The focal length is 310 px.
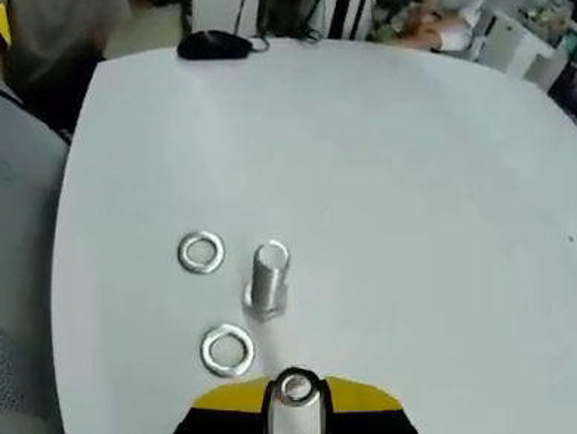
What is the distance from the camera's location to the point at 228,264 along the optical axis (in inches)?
8.99

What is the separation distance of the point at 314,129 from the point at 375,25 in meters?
2.616

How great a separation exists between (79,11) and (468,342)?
101.2 centimetres

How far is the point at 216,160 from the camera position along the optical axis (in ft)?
0.952

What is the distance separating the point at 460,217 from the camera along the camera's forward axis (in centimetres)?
29.4

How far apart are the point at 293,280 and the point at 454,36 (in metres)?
2.011

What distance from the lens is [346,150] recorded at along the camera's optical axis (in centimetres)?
32.4

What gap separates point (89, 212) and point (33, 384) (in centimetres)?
15.7

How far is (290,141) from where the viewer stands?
0.319 metres

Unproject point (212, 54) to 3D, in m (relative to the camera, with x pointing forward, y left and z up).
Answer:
(0.408, 0.109, 0.241)

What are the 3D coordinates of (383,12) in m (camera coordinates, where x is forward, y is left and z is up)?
(2.335, -0.870, 1.885)

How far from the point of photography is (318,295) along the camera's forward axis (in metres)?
0.223

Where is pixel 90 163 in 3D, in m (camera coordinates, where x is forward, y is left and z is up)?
(0.272, 0.201, 0.058)

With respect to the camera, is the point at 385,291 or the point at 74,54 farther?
the point at 74,54

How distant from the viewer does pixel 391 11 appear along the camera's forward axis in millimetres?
2273

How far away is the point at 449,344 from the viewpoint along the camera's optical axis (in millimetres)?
211

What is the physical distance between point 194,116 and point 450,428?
0.385 m

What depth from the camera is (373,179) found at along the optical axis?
303mm

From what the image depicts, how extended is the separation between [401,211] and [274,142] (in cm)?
14.3

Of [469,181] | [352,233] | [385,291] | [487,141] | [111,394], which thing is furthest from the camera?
[487,141]

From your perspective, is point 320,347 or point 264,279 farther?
point 320,347

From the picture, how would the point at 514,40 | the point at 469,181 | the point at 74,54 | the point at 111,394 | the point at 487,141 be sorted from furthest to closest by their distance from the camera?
1. the point at 514,40
2. the point at 74,54
3. the point at 487,141
4. the point at 469,181
5. the point at 111,394

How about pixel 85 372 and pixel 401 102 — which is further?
pixel 401 102
